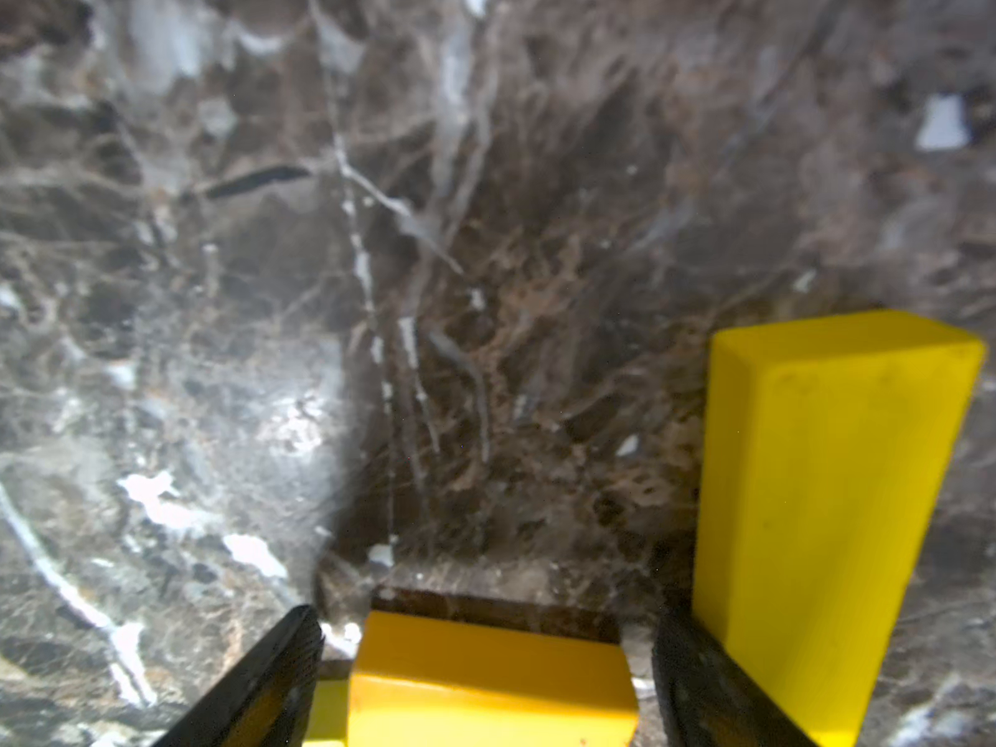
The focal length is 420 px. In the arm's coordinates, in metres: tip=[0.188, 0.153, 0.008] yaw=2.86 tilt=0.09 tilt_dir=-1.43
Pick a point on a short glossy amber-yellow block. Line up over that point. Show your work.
Short glossy amber-yellow block: at (492, 685)
Where the gripper would land: (486, 620)
Error right in the image ≈ 0.002 m
Error up in the image ≈ -0.002 m
Image right, in the arm's axes = (cos(yaw), sin(yaw)) = (cos(2.86), sin(2.86)) = (-0.961, 0.278)
Image up, in the arm's axes = (-sin(yaw), cos(yaw)) = (-0.278, -0.961)
Move = error right × image right + error up × image up = 0.002 × (-0.961, 0.278) + (-0.002) × (-0.278, -0.961) = (-0.001, 0.002) m
Target = tip + move = (0.188, 0.153) + (-0.001, 0.002) = (0.187, 0.155) m
Length of the move = √((-0.001)² + 0.002²) = 0.002 m
Lined up before moving (within 0.02 m)? 0.002 < 0.02, so yes
